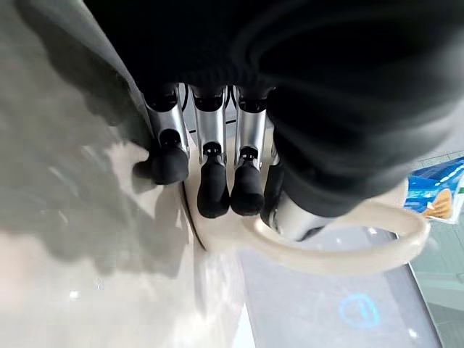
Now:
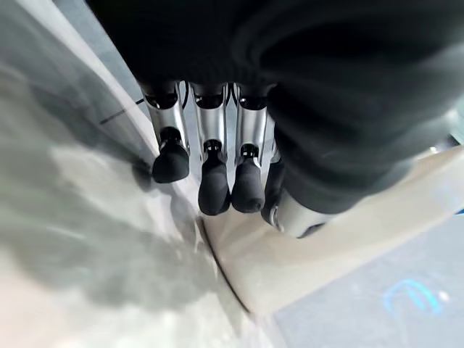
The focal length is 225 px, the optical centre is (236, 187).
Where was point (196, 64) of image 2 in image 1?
on the gripper
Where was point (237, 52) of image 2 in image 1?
on the gripper
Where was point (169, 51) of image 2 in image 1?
on the gripper
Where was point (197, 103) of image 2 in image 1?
on the gripper
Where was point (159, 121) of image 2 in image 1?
on the gripper
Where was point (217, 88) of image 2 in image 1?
on the gripper
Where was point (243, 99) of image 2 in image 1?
on the gripper
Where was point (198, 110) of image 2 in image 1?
on the gripper
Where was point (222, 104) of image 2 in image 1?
on the gripper
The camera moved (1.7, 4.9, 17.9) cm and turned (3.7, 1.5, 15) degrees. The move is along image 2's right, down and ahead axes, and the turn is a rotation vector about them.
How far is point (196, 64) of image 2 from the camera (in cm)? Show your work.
Same point in image 1: it moves with the camera, so can't triangulate
Depth ≈ 7.1 cm
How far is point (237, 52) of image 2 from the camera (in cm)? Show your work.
Same point in image 1: it moves with the camera, so can't triangulate
Depth ≈ 6.1 cm
